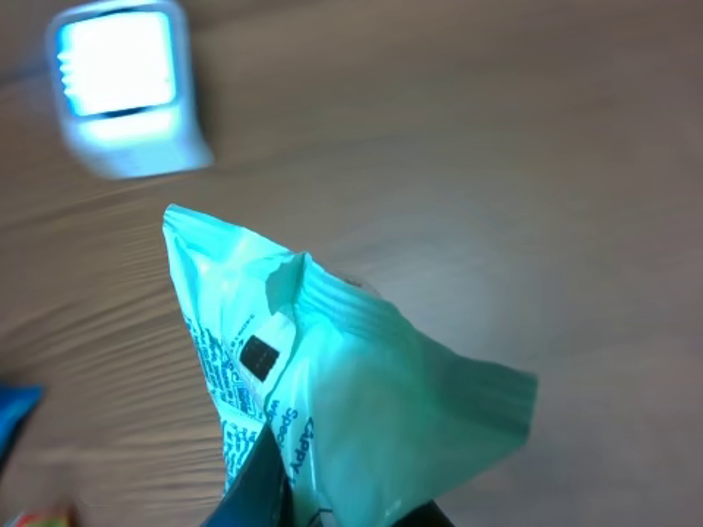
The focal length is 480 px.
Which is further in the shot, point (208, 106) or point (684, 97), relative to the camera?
point (208, 106)

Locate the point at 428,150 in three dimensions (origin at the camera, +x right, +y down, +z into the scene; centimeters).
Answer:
(6.3, -9.4, 39.5)

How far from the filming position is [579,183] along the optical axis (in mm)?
370

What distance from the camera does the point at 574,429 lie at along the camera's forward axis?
325 millimetres

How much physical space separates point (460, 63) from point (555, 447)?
0.312m

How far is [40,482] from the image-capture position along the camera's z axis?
1.195 ft

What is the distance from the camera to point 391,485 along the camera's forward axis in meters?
0.065

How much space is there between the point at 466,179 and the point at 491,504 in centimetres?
23.6

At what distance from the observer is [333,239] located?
385 millimetres

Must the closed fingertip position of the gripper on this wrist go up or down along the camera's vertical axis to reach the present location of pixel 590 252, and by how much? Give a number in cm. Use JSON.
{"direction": "up", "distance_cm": 4.2}

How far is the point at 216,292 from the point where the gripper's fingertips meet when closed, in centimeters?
3.8

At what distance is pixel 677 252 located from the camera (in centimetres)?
34.8

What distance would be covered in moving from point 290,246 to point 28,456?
0.897 feet

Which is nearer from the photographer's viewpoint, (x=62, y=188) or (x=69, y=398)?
(x=69, y=398)

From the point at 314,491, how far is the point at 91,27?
42.1 centimetres

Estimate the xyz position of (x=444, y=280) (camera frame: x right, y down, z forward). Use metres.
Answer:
(0.070, 0.013, 0.364)

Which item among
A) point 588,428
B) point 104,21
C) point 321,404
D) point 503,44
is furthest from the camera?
point 503,44

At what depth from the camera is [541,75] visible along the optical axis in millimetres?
399

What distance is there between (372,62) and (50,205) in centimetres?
32.9

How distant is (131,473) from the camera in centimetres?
35.7

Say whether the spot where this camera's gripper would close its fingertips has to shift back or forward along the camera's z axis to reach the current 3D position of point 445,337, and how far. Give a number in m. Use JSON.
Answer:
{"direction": "forward", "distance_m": 0.259}

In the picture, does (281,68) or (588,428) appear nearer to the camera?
(588,428)

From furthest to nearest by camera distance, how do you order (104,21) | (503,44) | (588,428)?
(503,44) > (104,21) > (588,428)

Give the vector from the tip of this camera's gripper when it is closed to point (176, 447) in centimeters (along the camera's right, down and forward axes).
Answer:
(-13.0, 10.7, 26.3)

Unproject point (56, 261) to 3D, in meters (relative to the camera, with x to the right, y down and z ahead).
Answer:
(-0.268, -0.002, 0.416)

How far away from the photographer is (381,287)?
0.369 meters

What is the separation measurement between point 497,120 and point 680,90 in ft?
0.457
